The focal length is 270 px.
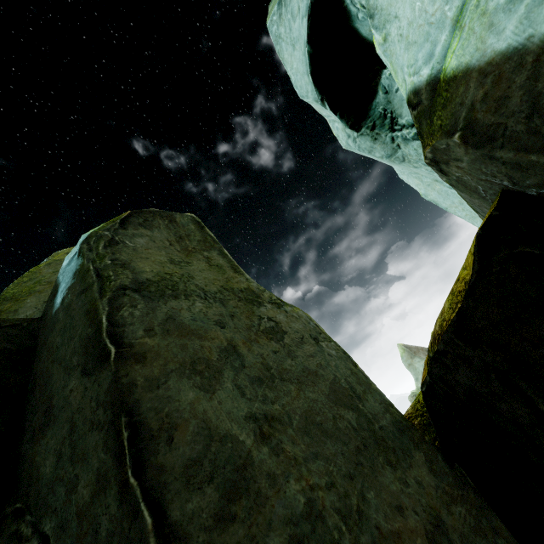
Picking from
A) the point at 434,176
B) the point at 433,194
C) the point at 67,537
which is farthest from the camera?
the point at 433,194

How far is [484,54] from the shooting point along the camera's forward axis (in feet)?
2.98

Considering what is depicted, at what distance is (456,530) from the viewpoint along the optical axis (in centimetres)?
101

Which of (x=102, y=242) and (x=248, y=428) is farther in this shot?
(x=102, y=242)

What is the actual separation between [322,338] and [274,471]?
880mm

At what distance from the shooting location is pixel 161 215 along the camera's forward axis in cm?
243

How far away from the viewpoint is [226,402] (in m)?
1.09

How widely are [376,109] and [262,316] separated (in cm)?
241

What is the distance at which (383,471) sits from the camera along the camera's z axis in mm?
1099

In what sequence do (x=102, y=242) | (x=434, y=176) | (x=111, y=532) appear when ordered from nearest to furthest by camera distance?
(x=111, y=532) < (x=102, y=242) < (x=434, y=176)

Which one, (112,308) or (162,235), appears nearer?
(112,308)

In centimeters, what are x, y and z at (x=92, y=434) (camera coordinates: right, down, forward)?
(-64, 58, 96)

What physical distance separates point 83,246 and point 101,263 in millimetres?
376

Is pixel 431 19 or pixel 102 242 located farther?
pixel 102 242

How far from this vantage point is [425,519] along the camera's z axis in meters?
1.00

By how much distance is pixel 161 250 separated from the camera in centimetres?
204

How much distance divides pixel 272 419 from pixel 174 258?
4.41 feet

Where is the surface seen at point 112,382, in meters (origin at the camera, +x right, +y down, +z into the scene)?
(-0.59, 0.41, 1.01)

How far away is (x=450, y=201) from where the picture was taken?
11.5 ft

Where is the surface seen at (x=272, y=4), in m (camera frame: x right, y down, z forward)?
(0.00, -2.77, 2.82)

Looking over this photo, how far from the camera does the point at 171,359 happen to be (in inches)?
45.0

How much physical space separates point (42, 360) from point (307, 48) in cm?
304

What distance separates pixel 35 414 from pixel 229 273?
127cm
